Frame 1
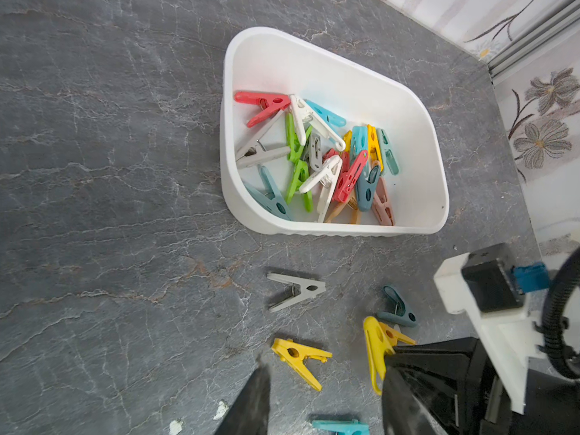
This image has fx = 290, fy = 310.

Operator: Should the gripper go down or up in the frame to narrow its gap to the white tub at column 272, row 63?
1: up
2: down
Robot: 1
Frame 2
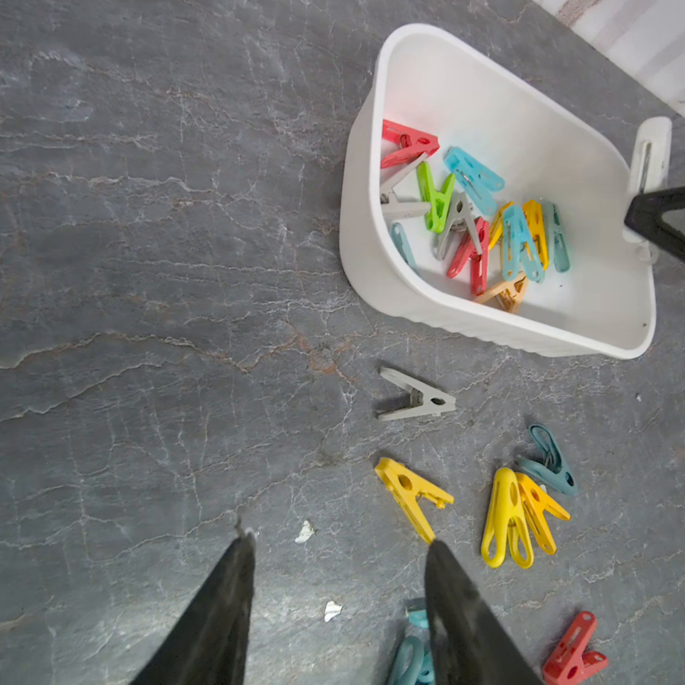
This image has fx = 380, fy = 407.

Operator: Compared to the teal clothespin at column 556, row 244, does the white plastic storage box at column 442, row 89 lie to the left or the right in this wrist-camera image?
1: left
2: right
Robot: 1
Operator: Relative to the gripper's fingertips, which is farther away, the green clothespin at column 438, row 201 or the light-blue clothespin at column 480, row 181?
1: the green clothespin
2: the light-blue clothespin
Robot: 2
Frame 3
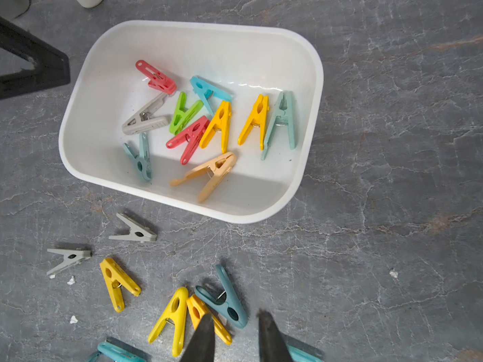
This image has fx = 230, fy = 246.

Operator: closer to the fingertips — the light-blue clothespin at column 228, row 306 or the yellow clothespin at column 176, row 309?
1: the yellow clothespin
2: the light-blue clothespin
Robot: 2
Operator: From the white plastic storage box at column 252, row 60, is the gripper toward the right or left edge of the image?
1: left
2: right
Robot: 1
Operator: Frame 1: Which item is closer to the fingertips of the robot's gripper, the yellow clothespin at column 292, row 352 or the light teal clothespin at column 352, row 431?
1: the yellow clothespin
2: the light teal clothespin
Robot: 1
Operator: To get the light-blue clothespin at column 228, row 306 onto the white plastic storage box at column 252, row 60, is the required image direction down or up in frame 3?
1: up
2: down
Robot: 1
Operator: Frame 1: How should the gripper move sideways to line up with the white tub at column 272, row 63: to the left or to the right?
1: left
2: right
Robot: 1
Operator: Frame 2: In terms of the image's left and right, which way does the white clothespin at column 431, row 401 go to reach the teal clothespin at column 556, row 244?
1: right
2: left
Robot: 1
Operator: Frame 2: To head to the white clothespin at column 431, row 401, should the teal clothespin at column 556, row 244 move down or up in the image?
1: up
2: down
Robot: 2
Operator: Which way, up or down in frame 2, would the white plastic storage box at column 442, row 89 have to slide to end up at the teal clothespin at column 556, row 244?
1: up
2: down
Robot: 2
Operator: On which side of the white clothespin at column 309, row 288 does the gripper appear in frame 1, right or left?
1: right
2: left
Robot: 1
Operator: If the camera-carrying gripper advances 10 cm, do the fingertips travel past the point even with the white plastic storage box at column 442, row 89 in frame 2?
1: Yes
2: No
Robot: 2
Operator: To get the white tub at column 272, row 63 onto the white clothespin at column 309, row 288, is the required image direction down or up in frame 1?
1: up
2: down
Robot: 2
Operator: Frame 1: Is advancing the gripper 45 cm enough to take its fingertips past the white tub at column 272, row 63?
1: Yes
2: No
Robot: 1
